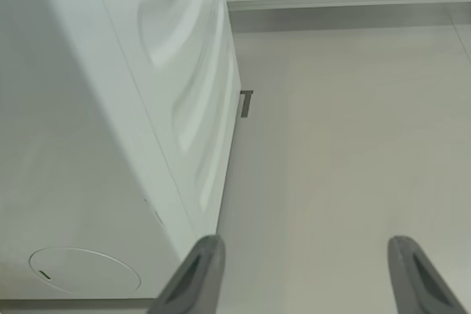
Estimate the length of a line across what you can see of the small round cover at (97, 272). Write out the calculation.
True span ~ 10.6 cm
Edges: (33, 272), (136, 272)
Span in pixels = 136 - 33 = 103 px
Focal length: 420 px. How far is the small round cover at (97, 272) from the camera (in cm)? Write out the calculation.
Distance = focal length * true span / span in pixels = 420 * 10.6 / 103 = 43.2 cm
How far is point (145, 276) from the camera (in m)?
0.414
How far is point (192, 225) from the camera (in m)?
0.425
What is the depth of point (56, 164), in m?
0.294
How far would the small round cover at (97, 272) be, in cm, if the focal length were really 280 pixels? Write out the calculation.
Distance = focal length * true span / span in pixels = 280 * 10.6 / 103 = 28.8 cm
